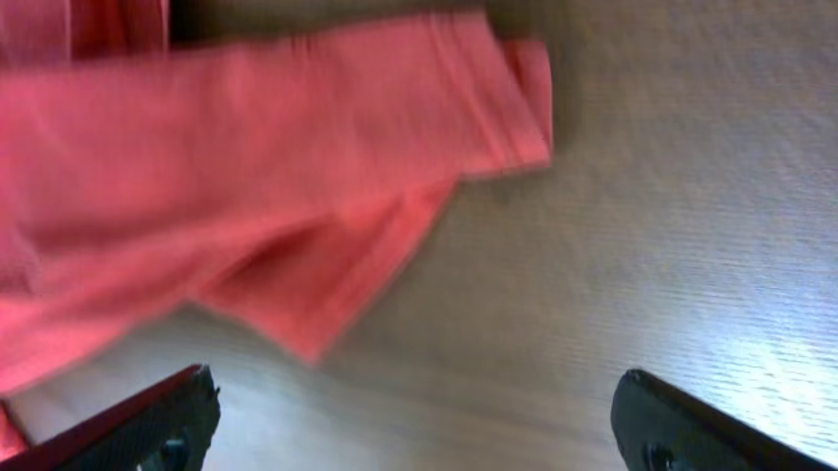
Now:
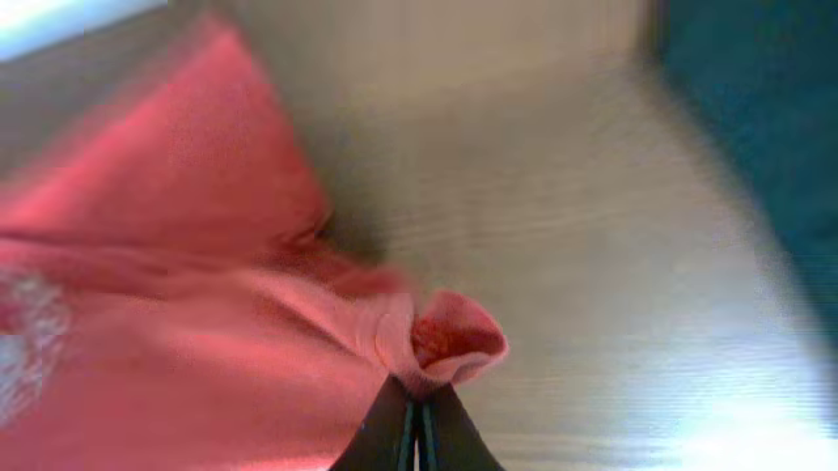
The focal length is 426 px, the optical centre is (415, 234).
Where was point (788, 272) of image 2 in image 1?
out of view
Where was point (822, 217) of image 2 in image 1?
out of view
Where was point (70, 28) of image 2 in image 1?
out of view
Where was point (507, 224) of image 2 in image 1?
out of view
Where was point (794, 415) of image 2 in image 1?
out of view
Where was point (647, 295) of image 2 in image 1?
out of view
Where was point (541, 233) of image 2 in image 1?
out of view
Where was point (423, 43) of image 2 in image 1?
out of view
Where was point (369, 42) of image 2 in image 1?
out of view
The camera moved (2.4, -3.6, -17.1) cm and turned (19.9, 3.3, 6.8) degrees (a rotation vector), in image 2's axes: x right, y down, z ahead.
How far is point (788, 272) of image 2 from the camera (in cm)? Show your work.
Same point in image 1: out of view, so can't triangulate
Depth ≈ 24.8 cm
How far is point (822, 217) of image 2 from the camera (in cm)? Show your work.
Same point in image 1: out of view, so can't triangulate
Depth ≈ 23.8 cm
